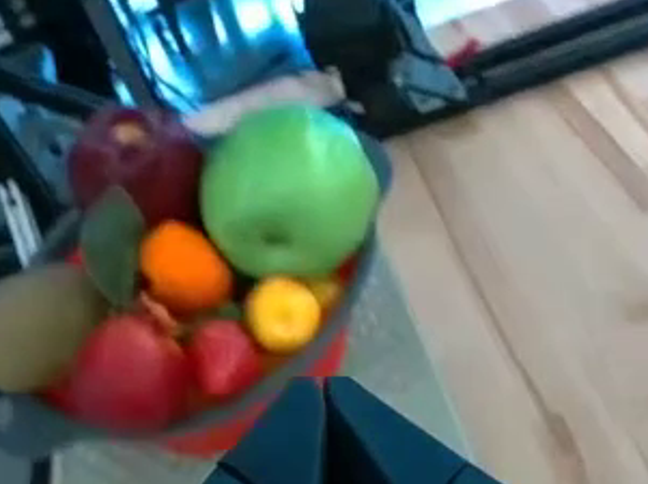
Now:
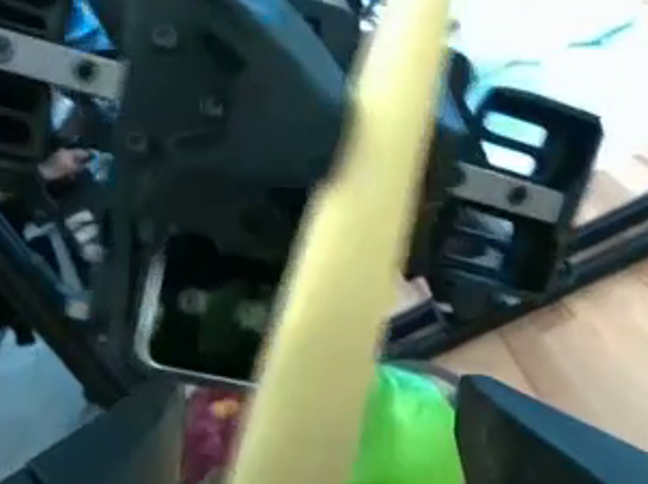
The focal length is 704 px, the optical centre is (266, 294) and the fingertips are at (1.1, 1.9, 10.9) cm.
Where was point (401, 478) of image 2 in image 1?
[306, 205]
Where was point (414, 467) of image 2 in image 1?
[321, 194]
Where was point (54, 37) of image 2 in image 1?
out of view
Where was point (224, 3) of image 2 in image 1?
out of view
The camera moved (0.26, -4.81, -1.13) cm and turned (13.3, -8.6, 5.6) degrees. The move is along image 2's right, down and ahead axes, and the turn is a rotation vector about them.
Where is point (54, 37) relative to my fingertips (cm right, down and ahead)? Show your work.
In image 1: out of view, so can't triangulate
Depth ≈ 17.4 cm
Right of the camera = (x − centre x) × depth ÷ focal length = (54 − 266) × 17.4 ÷ 704 = -5.2 cm
Down from the camera = (y − centre y) × depth ÷ focal length = (37 − 294) × 17.4 ÷ 704 = -6.4 cm
Offset = (right, down, depth) − fingertips = (-5.2, -6.4, 17.4) − (1.1, 1.9, 10.9) = (-6.3, -8.3, 6.5) cm
Between the fingers? no
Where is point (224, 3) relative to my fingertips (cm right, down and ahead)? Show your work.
In image 1: out of view, so can't triangulate
Depth ≈ 14.4 cm
Right of the camera = (x − centre x) × depth ÷ focal length = (224 − 266) × 14.4 ÷ 704 = -0.9 cm
Down from the camera = (y − centre y) × depth ÷ focal length = (3 − 294) × 14.4 ÷ 704 = -6.0 cm
Offset = (right, down, depth) − fingertips = (-0.9, -6.0, 14.4) − (1.1, 1.9, 10.9) = (-2.0, -7.9, 3.5) cm
Between the fingers? no
